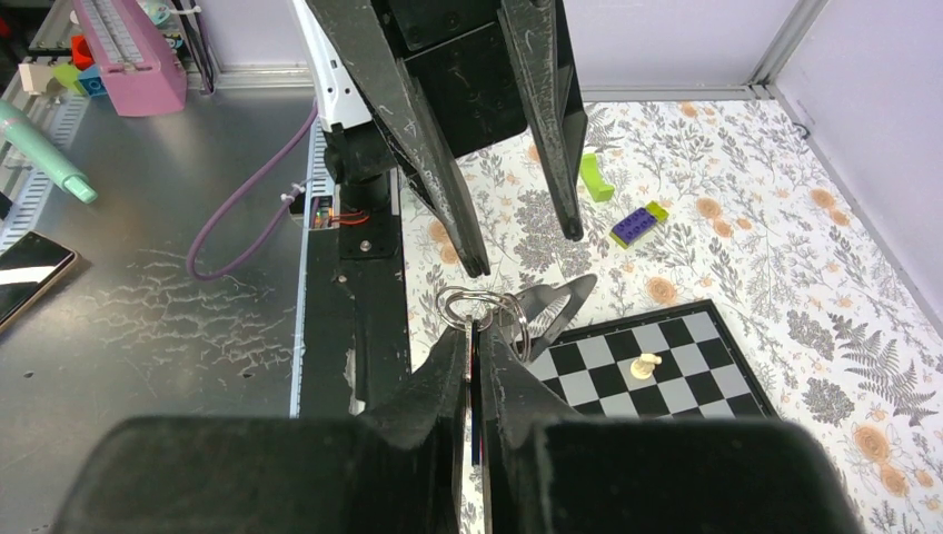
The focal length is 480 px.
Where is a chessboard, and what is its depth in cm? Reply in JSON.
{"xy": [702, 384], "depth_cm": 54.8}
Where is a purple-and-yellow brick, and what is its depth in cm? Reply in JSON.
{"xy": [646, 216], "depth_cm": 67.7}
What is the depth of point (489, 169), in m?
0.725
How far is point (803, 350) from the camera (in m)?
0.605
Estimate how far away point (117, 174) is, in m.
0.664
